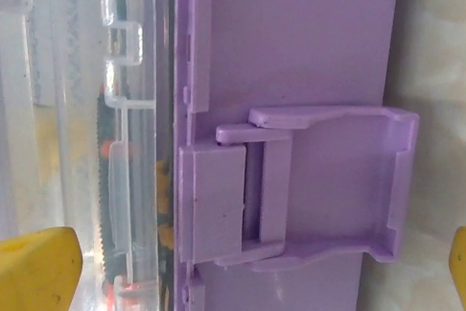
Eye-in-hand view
I can touch the lid at (x=28, y=138) with my fingertips by moving 7.4 cm to the left, 1.2 cm up and 3.2 cm forward.
